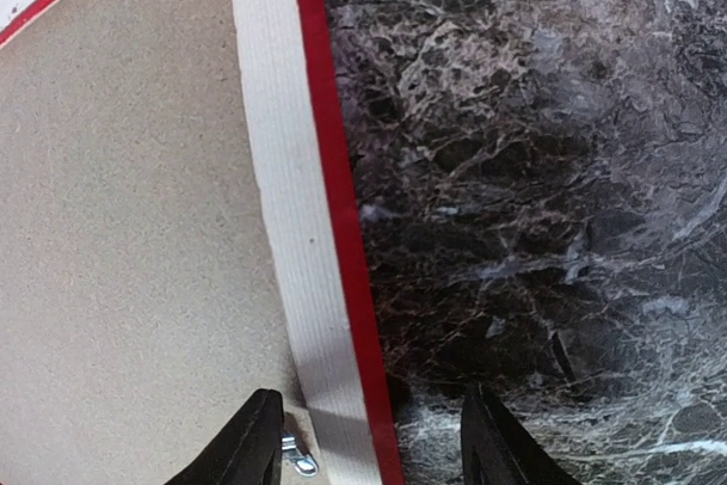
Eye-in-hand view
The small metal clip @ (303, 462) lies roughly 5 centimetres from the fingertips.
